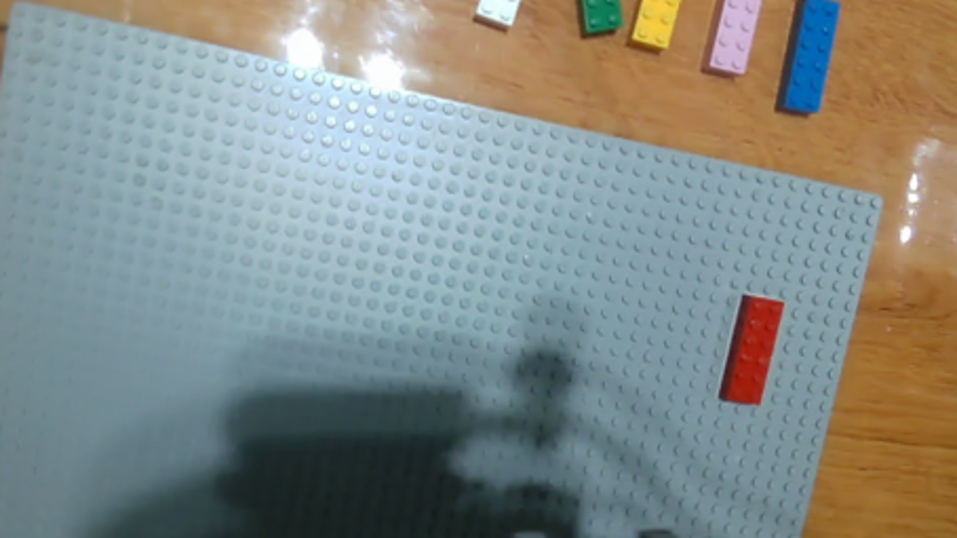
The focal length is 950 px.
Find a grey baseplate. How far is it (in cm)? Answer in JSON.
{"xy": [272, 269], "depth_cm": 40.5}
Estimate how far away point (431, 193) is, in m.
0.410
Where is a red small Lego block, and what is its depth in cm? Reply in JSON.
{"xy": [749, 349], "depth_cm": 42.8}
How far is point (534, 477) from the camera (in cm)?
42.9
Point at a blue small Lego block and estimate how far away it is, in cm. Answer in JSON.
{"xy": [810, 55], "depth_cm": 41.5}
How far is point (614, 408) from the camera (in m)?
0.432
